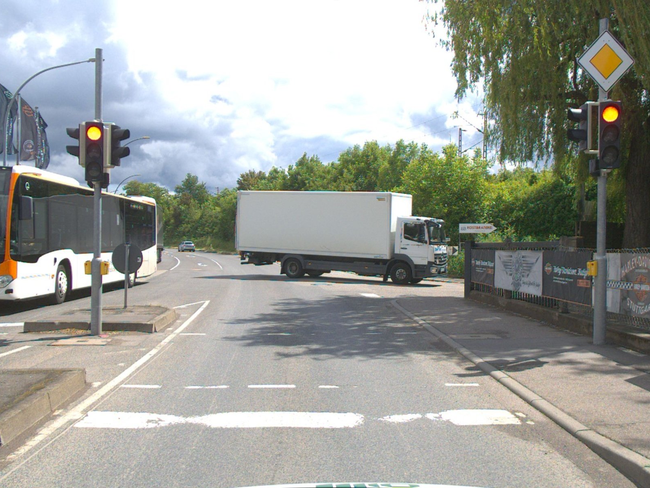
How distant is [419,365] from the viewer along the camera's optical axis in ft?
26.1

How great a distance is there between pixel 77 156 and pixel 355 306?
7.38m

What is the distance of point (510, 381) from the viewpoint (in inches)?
275

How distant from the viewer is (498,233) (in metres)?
36.4

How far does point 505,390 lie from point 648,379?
58.6 inches

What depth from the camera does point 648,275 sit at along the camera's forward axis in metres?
8.39

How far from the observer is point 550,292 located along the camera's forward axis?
11.7 meters

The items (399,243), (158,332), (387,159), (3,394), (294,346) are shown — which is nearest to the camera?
(3,394)

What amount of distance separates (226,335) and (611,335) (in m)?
5.84

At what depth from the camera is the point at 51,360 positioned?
825 centimetres

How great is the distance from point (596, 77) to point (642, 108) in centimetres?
1069

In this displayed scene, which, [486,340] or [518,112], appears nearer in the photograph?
[486,340]

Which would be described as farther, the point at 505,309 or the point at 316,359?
the point at 505,309

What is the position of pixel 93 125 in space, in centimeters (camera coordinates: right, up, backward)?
(-351, 172, -997)

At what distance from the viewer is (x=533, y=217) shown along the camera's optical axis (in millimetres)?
36149

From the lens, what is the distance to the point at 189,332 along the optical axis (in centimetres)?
1079

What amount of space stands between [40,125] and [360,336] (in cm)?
3045

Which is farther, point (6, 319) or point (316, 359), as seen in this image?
point (6, 319)

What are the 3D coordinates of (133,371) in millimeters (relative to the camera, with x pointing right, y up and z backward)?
(-2222, -1404, -7656)

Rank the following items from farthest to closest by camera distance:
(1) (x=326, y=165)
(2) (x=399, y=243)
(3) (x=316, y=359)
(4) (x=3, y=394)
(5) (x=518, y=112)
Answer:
(1) (x=326, y=165) > (2) (x=399, y=243) > (5) (x=518, y=112) > (3) (x=316, y=359) > (4) (x=3, y=394)

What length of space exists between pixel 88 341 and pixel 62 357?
112 centimetres

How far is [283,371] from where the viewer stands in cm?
770

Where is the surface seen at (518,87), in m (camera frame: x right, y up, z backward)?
(4.77, 3.66, -16.05)
